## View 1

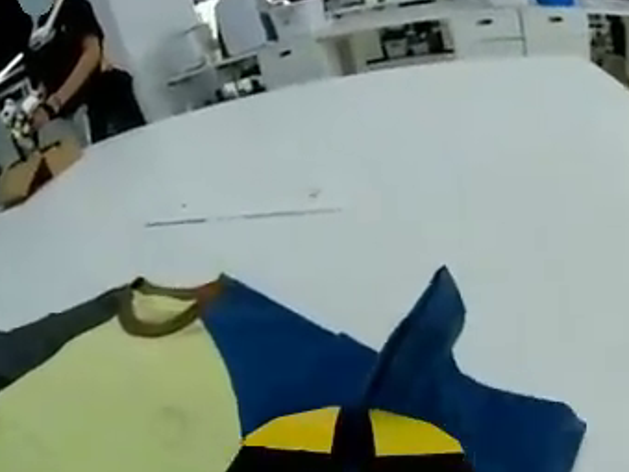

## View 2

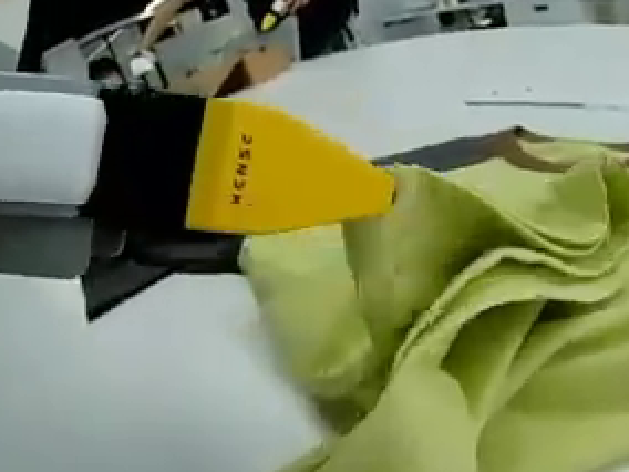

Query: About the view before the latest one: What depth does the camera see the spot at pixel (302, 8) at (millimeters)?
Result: Around 2096 mm.
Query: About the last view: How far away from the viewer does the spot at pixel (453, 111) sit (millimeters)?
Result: 433 mm or so.
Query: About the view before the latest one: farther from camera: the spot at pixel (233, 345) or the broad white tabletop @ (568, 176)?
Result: The broad white tabletop @ (568, 176).
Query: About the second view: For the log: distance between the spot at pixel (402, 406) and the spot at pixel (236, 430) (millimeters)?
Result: About 92 mm, straight-line.
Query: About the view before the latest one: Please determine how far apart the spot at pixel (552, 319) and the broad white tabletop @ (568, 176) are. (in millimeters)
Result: Estimated: 188 mm.
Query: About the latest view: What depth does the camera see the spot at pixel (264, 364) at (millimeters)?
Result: Close to 199 mm.
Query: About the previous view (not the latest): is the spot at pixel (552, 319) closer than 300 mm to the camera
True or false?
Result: True
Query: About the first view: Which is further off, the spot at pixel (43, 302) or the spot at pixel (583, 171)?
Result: The farther one is the spot at pixel (43, 302).
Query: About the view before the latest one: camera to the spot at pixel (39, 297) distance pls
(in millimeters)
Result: That's 454 mm.
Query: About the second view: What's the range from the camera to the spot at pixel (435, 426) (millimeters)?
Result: Estimated at 101 mm.
